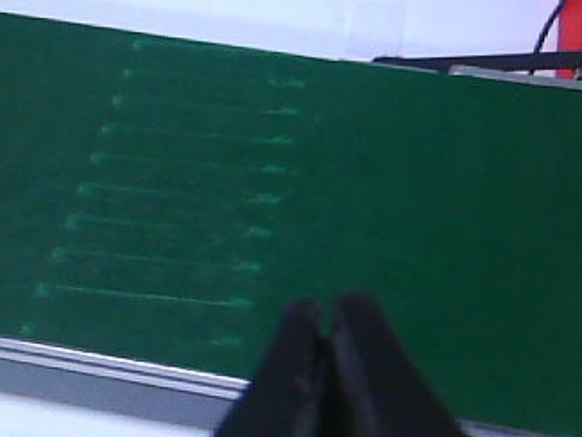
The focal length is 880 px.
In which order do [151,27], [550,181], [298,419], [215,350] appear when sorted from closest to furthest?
[298,419] → [215,350] → [550,181] → [151,27]

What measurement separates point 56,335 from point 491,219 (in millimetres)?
167

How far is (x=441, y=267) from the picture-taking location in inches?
13.07

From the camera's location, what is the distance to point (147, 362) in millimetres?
320

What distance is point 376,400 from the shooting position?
87mm

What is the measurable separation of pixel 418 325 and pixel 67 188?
147 mm

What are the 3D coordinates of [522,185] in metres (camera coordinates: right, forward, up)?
(0.092, 0.347, 0.013)

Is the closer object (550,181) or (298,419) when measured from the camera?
(298,419)

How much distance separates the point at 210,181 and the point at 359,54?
0.155 meters

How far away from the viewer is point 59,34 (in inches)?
15.45

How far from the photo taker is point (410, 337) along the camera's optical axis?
32.0 cm

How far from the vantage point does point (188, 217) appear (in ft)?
1.137

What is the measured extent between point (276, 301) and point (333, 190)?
5.1cm

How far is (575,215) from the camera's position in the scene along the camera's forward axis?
0.340 metres

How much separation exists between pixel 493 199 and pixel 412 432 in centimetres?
27.3

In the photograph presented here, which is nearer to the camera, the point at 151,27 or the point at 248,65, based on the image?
the point at 248,65

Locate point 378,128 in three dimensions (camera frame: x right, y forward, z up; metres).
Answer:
(0.036, 0.363, 0.037)

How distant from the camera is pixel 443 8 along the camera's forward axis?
48.3 cm

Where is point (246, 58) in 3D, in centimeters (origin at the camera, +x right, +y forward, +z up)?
(-2.0, 38.2, 7.0)

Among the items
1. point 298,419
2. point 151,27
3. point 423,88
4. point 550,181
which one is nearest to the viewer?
point 298,419

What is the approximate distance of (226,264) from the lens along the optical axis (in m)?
0.336

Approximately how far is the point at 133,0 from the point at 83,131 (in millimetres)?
155
